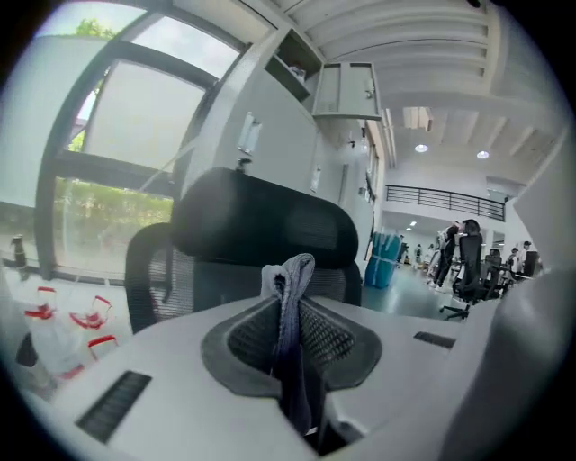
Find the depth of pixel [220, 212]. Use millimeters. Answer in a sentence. From the viewpoint of this photo, pixel [220, 212] is 204 millimeters away.
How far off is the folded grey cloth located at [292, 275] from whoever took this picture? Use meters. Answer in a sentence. The folded grey cloth located at [292, 275] sits 0.100 meters from the camera.
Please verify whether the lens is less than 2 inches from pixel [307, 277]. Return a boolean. False
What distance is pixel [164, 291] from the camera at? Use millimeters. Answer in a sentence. Seen from the camera, pixel [164, 291] lies at a depth of 184 millimeters.
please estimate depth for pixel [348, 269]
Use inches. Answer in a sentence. The z-distance from the camera to pixel [348, 269] is 14.6 inches.
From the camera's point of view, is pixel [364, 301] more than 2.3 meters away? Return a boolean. False
